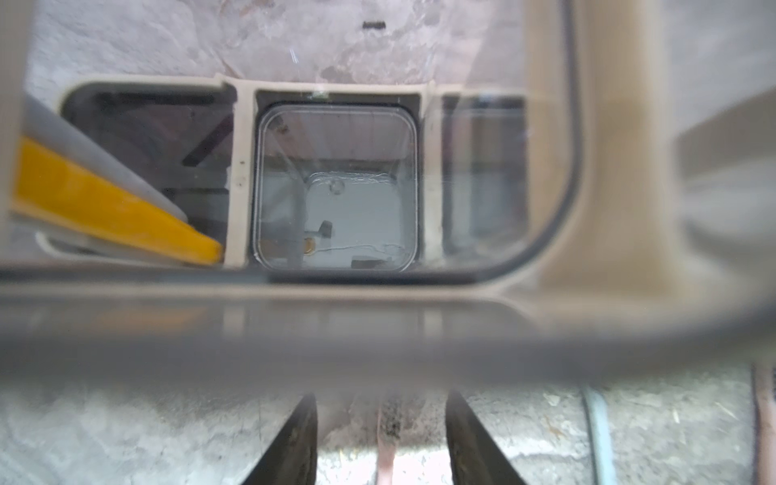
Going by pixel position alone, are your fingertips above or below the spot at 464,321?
below
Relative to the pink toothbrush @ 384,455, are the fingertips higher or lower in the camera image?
higher
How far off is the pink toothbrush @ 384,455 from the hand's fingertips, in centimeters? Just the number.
3.4
